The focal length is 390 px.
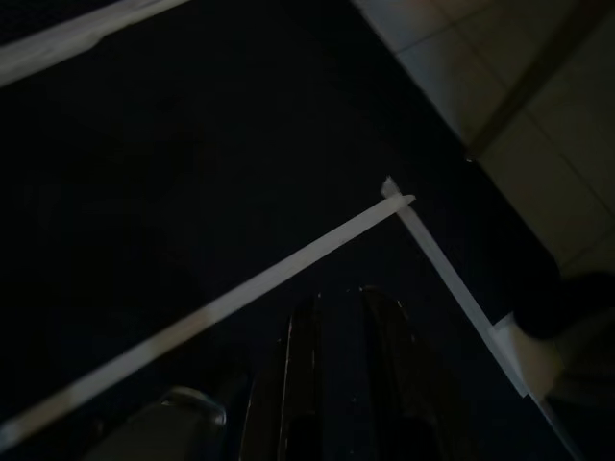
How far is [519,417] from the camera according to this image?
61.0 centimetres

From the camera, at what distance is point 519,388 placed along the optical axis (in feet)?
2.03

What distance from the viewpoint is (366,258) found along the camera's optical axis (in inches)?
26.23

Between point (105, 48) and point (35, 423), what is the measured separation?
684mm

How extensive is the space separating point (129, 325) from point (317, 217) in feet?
1.20

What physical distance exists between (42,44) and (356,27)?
2.092 feet

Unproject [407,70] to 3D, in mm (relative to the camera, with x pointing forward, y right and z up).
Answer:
(782, 202, 314)

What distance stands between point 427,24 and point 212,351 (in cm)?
77.2

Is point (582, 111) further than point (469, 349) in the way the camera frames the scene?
Yes

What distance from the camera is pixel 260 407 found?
0.223 ft

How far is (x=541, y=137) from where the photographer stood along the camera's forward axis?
2.488 ft

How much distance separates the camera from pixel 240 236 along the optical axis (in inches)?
26.75

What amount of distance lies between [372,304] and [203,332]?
1.960 feet

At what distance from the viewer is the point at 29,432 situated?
0.60 m

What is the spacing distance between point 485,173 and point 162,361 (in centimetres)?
65.5

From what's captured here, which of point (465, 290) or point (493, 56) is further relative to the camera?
point (493, 56)

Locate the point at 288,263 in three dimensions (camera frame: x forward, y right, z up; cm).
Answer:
(66.6, -3.3, -6.5)

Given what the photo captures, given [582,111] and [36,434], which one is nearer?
[36,434]

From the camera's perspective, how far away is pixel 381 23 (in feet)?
2.67

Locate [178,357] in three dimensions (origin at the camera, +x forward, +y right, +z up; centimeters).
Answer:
(63.1, -21.2, -21.5)

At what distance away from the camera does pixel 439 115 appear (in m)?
0.75
